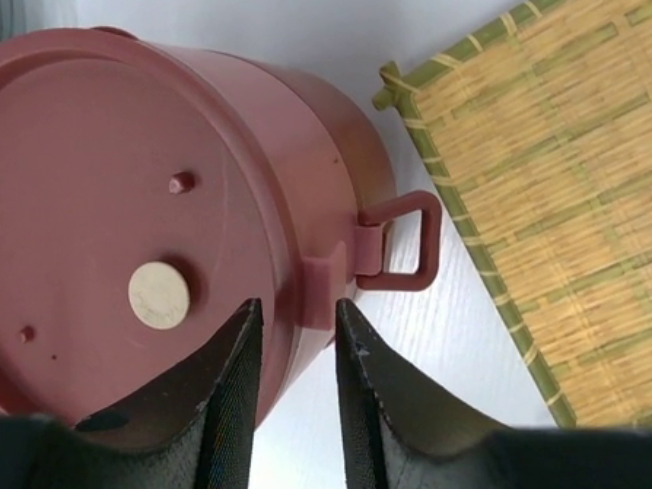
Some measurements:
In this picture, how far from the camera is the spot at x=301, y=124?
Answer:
196 millimetres
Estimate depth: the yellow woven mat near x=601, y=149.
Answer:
269 millimetres
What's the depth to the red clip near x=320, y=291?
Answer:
154 millimetres
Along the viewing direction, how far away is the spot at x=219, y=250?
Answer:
165 millimetres
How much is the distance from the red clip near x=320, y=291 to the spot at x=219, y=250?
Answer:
33 millimetres
